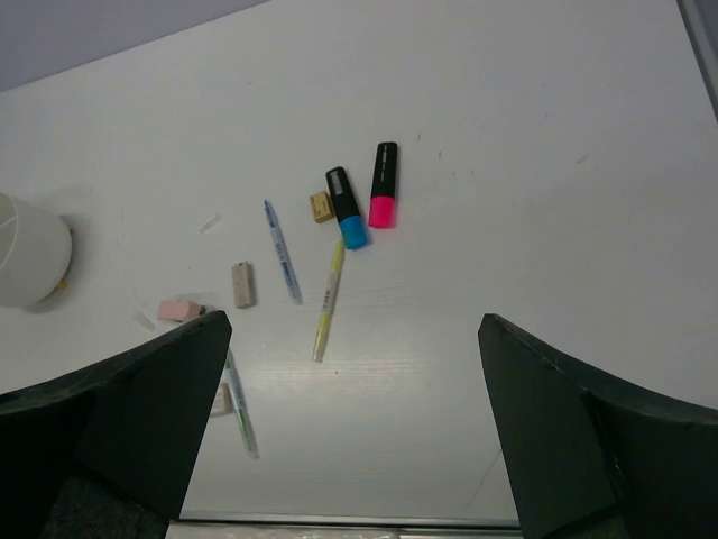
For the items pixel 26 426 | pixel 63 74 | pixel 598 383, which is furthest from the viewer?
pixel 63 74

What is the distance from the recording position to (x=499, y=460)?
39.5 cm

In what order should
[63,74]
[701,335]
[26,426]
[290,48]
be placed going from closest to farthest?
[26,426]
[701,335]
[290,48]
[63,74]

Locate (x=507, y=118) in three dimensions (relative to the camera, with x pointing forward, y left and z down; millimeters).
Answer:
(485, -153, -163)

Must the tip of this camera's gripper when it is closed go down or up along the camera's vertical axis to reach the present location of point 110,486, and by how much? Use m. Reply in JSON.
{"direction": "down", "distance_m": 0.023}

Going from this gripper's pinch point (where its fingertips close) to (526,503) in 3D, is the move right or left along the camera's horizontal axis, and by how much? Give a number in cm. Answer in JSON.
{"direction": "right", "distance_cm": 4.4}

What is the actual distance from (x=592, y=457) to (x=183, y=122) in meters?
0.691

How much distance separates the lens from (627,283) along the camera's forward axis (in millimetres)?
402

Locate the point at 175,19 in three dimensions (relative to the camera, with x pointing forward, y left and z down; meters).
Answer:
(0.689, 0.306, -0.390)

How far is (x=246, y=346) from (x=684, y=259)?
1.484 ft

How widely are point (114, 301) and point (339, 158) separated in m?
0.358

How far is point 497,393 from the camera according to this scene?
12.9 cm

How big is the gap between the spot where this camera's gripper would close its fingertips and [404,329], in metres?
0.312

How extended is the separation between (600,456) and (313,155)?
0.521m

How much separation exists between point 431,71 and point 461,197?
173mm

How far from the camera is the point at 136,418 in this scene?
9.2 cm

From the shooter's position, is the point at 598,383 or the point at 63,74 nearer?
the point at 598,383

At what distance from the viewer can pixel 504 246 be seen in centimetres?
44.7

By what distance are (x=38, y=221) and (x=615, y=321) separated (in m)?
0.699

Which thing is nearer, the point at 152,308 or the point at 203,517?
the point at 203,517

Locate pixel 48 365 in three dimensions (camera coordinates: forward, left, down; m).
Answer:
(0.593, 0.437, 0.135)

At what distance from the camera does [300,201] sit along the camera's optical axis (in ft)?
1.768

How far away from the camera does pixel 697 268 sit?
15.28 inches

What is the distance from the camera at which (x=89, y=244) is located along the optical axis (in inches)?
24.94

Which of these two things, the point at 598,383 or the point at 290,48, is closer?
the point at 598,383

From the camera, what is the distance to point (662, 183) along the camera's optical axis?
416mm

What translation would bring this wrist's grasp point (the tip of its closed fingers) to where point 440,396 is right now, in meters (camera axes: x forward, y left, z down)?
(0.277, -0.075, 0.107)
